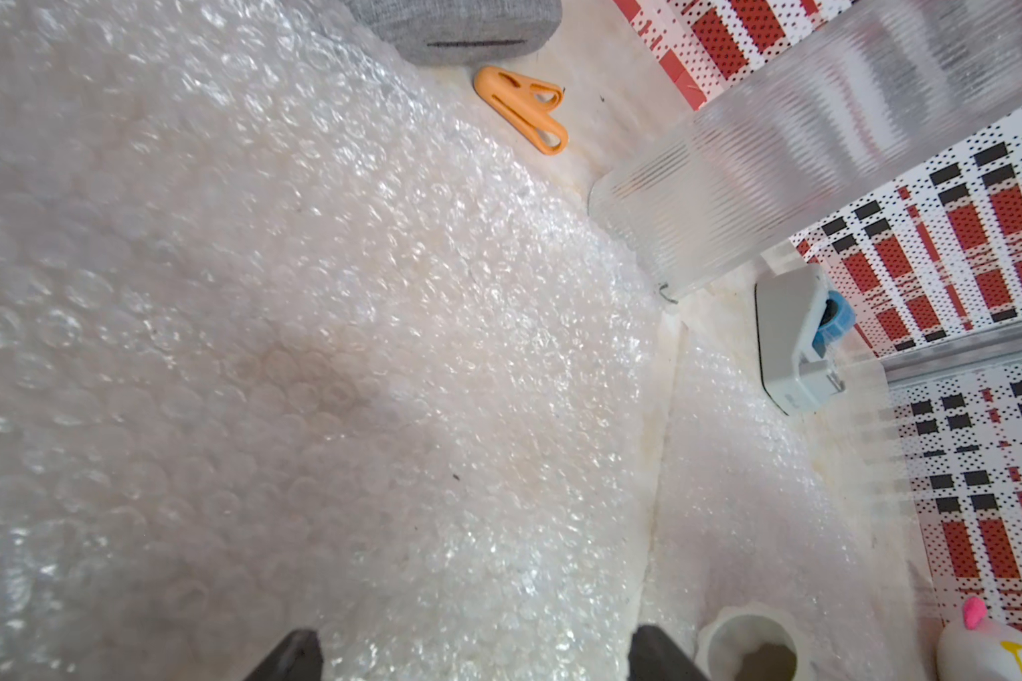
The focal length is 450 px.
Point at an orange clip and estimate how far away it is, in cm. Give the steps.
Location: (513, 93)
Edge pixels: (492, 66), (567, 135)
Apparent size = √((567 − 492)² + (135 − 66)²) = 102 px
Actual size ≈ 5.2 cm
Distance from the camera = focal length × actual size ÷ apparent size = 450 × 5.2 ÷ 102 = 22.9 cm
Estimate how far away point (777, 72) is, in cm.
21.2
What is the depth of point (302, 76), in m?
0.169
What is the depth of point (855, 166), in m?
0.206
